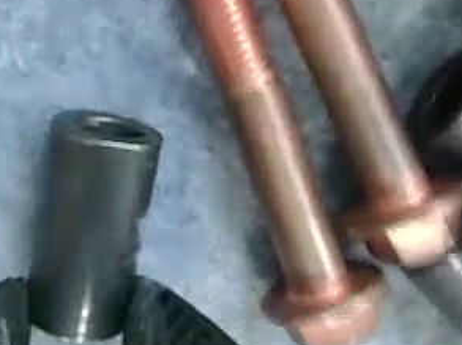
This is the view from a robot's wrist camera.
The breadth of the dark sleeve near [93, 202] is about 16 mm.
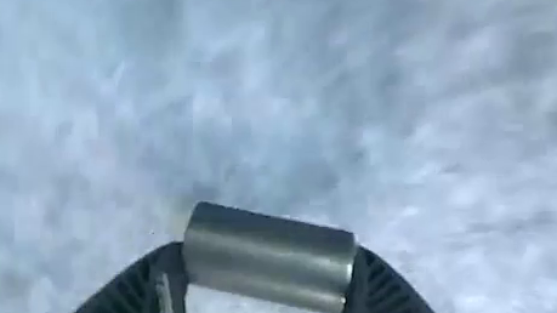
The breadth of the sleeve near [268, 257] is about 18 mm.
